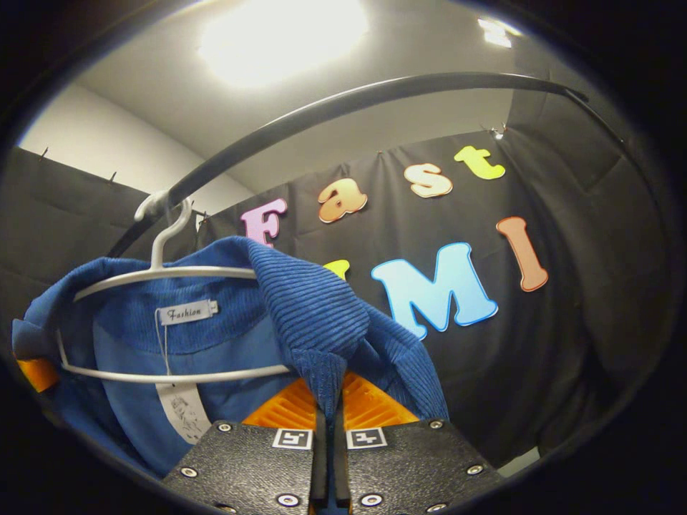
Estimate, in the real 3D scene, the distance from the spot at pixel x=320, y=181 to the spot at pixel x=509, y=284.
95.8 cm
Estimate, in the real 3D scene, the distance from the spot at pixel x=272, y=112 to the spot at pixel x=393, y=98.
216.1 cm
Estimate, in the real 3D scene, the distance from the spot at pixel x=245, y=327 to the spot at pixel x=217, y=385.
6.1 cm
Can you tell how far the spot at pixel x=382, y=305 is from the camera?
69.5 cm
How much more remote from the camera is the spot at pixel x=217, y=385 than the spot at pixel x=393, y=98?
2.1 cm
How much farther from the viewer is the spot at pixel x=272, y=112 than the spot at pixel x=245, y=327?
146.0 cm
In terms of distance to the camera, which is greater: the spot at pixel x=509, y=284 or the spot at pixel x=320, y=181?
The spot at pixel x=320, y=181
